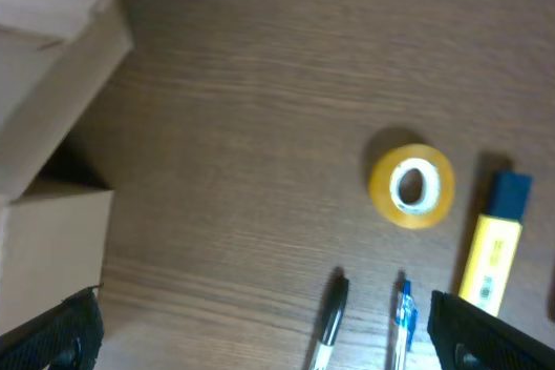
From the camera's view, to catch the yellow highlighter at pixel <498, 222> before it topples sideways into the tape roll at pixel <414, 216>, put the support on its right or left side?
Left
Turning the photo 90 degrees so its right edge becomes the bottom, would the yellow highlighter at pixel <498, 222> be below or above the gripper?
Below
